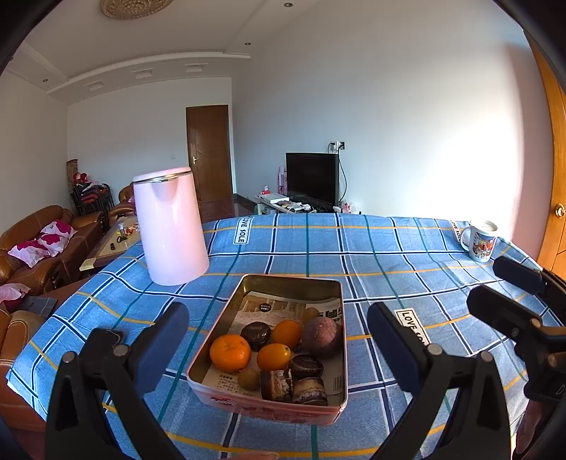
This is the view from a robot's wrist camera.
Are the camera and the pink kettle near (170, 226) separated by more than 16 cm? Yes.
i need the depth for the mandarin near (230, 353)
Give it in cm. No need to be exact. 21 cm.
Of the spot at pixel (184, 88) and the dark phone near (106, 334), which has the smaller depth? The dark phone near (106, 334).
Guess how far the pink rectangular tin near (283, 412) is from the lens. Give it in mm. 145 mm.
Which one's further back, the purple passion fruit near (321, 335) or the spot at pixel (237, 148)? The spot at pixel (237, 148).
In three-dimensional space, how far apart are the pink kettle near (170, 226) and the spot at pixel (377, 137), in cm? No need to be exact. 157 cm.
